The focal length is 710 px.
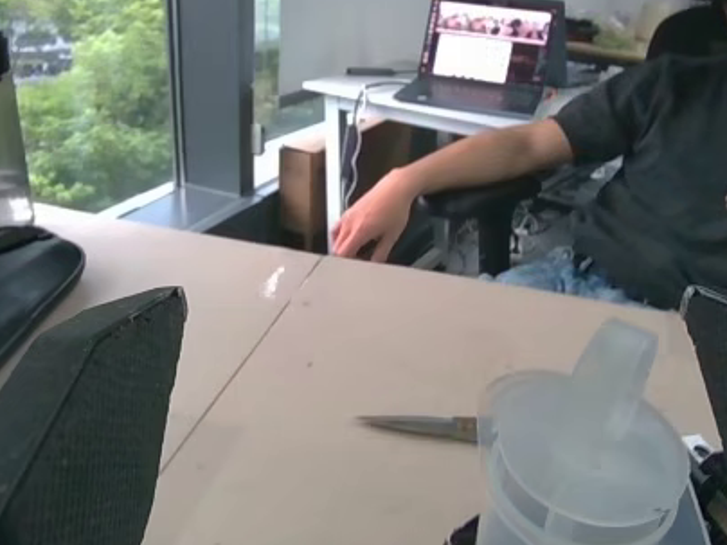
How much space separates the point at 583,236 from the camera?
1.03 metres

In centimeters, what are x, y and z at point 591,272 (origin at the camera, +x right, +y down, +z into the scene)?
(32.1, 0.0, 99.6)

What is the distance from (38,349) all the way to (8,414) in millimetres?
11

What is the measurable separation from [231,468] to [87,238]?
347 millimetres

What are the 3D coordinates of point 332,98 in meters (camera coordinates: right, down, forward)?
(-0.065, -0.368, 1.499)

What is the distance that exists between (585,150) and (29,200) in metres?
0.81

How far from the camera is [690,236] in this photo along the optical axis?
97.1cm

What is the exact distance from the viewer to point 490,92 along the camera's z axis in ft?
5.04

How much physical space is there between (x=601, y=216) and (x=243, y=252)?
60.6 centimetres

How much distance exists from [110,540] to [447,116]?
1.35 m

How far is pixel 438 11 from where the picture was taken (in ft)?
5.26

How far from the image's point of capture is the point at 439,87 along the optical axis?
1.55m

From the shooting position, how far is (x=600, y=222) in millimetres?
1044

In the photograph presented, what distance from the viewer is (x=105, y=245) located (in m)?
0.66

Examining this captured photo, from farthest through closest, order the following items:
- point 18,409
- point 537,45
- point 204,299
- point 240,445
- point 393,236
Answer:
point 537,45
point 393,236
point 204,299
point 240,445
point 18,409

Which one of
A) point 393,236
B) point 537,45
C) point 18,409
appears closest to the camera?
point 18,409

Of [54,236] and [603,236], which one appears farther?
[603,236]

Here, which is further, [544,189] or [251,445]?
[544,189]

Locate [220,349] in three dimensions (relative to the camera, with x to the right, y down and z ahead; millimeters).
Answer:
(-104, 57, 522)

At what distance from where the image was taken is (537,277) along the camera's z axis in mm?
990

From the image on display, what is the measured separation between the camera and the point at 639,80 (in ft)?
3.60

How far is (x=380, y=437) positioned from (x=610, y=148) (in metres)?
0.82
